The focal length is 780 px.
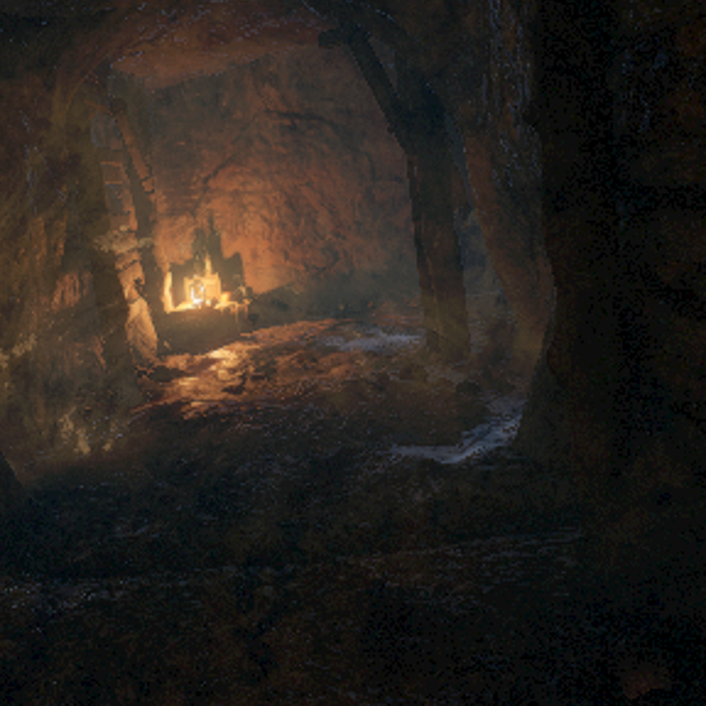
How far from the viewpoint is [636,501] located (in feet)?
14.6

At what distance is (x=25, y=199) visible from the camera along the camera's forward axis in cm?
814

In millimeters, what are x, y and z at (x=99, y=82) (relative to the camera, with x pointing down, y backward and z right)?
(-3870, -10574, -3597)

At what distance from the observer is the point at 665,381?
4.38m

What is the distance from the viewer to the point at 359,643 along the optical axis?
4.31 metres

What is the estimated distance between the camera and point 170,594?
196 inches

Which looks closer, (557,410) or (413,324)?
(557,410)

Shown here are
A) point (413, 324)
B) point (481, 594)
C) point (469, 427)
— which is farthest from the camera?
point (413, 324)

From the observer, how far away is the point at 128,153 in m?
11.5

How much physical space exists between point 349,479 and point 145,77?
8701 millimetres

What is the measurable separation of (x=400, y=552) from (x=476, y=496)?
0.80m

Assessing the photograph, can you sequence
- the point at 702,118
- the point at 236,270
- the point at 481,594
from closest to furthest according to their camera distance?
1. the point at 702,118
2. the point at 481,594
3. the point at 236,270

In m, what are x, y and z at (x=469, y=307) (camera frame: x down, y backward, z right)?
(-0.74, -12.97, 1.80)

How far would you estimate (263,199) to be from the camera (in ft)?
46.3

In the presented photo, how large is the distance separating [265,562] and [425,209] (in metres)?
5.31

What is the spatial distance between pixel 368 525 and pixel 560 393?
166cm

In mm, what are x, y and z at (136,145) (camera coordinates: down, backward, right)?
(-3147, -11397, -3277)

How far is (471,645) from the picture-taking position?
4245mm

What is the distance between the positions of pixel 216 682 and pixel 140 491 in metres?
2.93

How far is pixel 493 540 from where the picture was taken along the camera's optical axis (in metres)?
5.38

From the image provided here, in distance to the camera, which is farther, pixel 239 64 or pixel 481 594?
pixel 239 64

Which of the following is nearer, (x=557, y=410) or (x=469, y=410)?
(x=557, y=410)

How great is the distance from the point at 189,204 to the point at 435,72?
22.3ft
